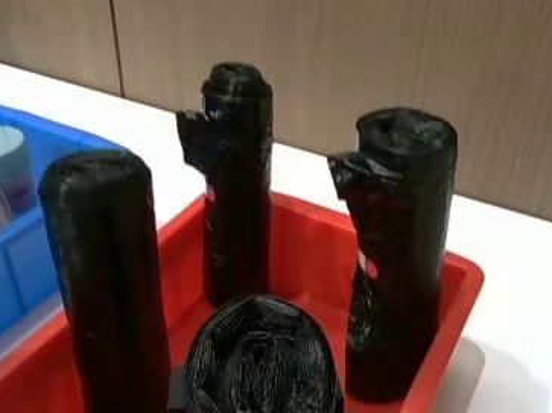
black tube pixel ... (257, 368)
